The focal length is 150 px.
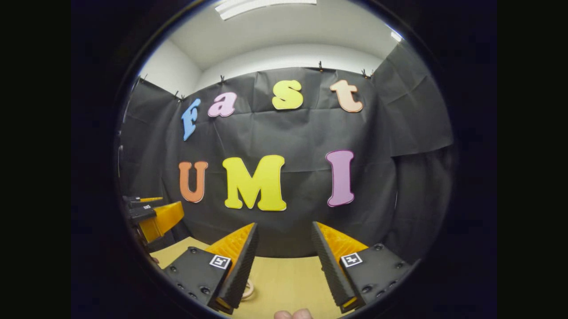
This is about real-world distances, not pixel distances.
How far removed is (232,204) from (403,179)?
1.064m

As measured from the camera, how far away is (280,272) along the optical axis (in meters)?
0.609

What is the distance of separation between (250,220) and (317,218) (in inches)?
14.18

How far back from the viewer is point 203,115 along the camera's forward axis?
2.911 ft

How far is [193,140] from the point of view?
2.959 feet

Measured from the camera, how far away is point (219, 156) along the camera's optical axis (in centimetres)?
82.2

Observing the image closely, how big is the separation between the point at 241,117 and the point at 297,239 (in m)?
0.877

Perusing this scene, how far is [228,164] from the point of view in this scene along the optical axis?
78.2 centimetres

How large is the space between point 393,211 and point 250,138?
103.5 centimetres

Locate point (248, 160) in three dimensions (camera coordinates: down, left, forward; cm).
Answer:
(-7.7, 17.9, 77.7)

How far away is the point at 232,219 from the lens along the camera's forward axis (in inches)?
30.74

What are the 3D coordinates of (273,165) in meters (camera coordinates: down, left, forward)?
(-0.041, 0.042, 0.745)

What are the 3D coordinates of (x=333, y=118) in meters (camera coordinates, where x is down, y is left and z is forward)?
(-0.353, -0.297, 0.736)

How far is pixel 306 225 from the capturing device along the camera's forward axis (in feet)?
2.348

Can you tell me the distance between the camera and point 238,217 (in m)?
0.769

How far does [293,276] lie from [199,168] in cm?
92.7

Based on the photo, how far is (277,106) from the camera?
0.770 meters

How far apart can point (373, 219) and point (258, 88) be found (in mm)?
1169
